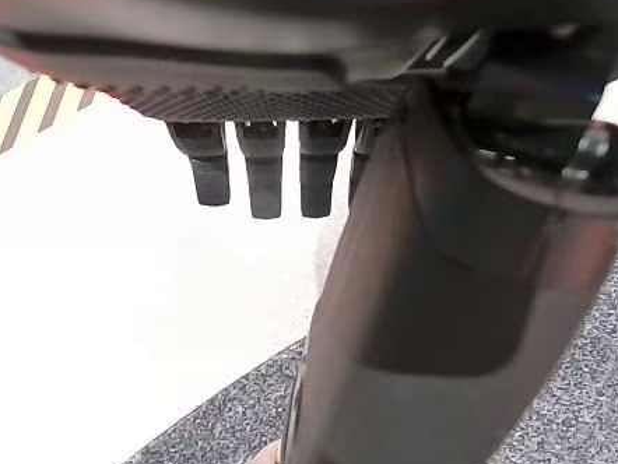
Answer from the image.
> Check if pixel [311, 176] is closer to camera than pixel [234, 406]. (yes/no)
yes
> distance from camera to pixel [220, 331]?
0.529 m, roughly.
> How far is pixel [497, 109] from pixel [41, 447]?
The distance is about 0.649 m.
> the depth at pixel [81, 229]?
Around 0.557 m.
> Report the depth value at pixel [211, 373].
It's 0.522 m away.
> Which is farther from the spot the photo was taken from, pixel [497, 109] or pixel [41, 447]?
Pixel [41, 447] is the more distant one.
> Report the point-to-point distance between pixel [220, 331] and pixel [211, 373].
Somewhere around 0.051 m.
